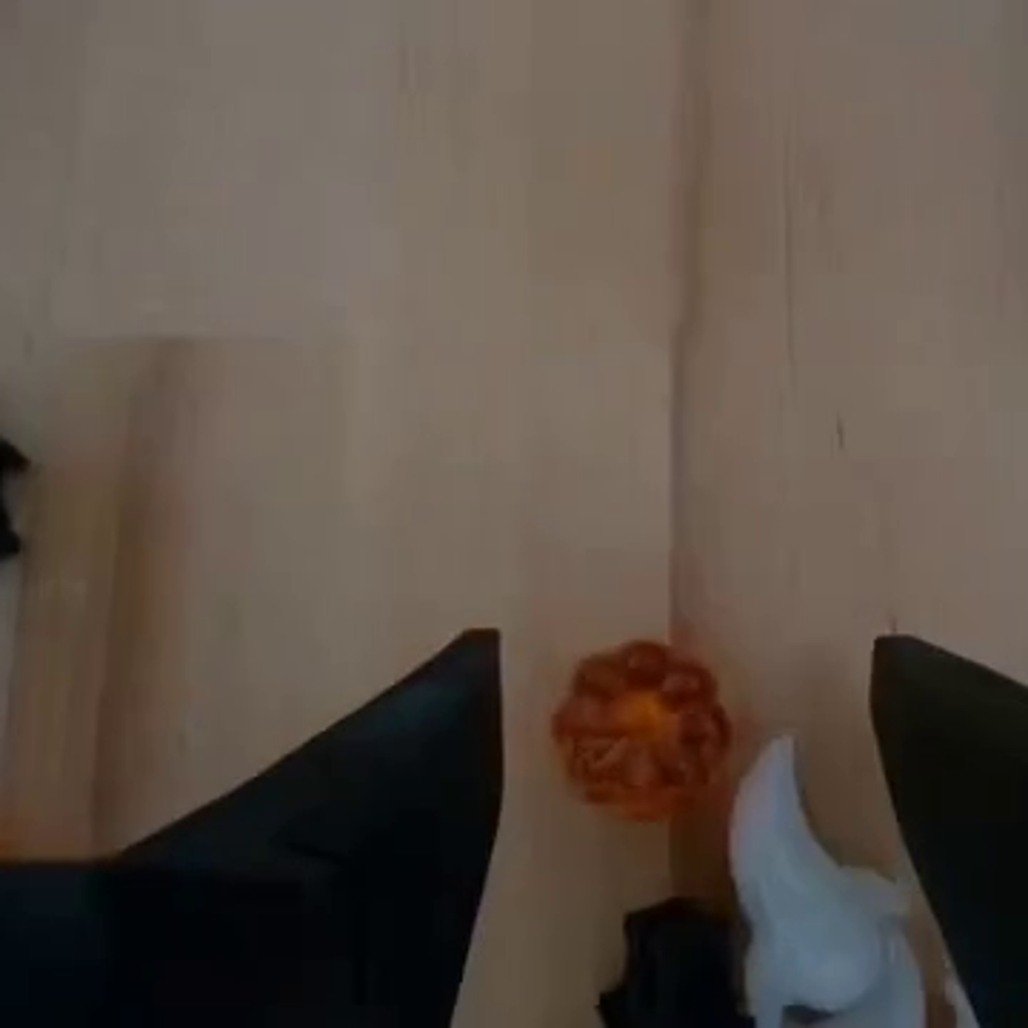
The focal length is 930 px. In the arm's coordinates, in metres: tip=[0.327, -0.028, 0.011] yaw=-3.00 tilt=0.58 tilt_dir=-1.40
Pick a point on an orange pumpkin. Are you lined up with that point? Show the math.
Orange pumpkin: at (643, 726)
Spot straight below the gripper: (707, 691)
Gap right in the image ≈ -0.008 m
Gap up in the image ≈ -0.005 m
Image right, in the arm's axes = (cos(yaw), sin(yaw)) = (cos(-3.00), sin(-3.00)) = (-0.990, -0.141)
Image up, in the arm's axes = (-sin(yaw), cos(yaw)) = (0.141, -0.990)
Move = gap right · image right + gap up · image up = -0.008 · (-0.990, -0.141) + (-0.005) · (0.141, -0.990) = (0.007, 0.006) m
Goal = tip + move = (0.327, -0.028) + (0.007, 0.006) = (0.334, -0.022) m
Length of the move = √(0.007² + 0.006²) = 0.009 m
Lined up (within 0.02 m)? 0.009 < 0.02, so yes
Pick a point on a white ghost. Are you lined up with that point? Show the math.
White ghost: at (809, 900)
Spot straight below the gripper: (707, 691)
Gap right in the image ≈ 0.012 m
Gap up in the image ≈ -0.026 m
Image right, in the arm's axes = (cos(yaw), sin(yaw)) = (cos(-3.00), sin(-3.00)) = (-0.990, -0.141)
Image up, in the arm's axes = (-sin(yaw), cos(yaw)) = (0.141, -0.990)
Move = gap right · image right + gap up · image up = 0.012 · (-0.990, -0.141) + (-0.026) · (0.141, -0.990) = (-0.016, 0.024) m
Goal = tip + move = (0.327, -0.028) + (-0.016, 0.024) = (0.311, -0.004) m
Length of the move = √((-0.016)² + 0.024²) = 0.029 m
Lined up (within 0.02 m)? 0.029 ≥ 0.02, so no
